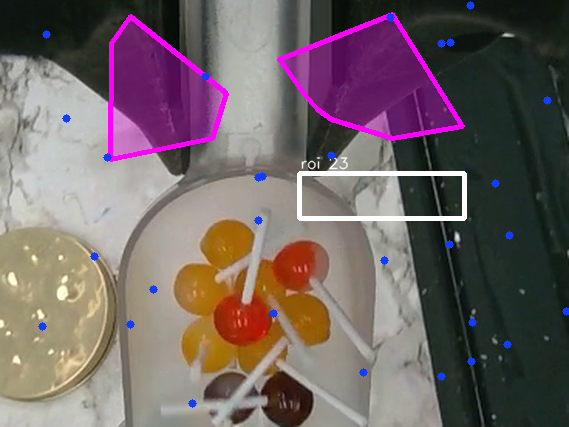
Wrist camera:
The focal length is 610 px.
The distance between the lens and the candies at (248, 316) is 12.8cm.
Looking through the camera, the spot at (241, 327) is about 12.8cm away.
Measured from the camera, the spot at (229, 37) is 12.6cm away.
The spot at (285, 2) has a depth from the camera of 12.4cm.
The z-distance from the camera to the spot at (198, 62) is 12.7cm.
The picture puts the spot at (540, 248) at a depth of 29.1cm.
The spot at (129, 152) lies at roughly 31.0cm from the camera.
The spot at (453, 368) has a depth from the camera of 27.8cm.
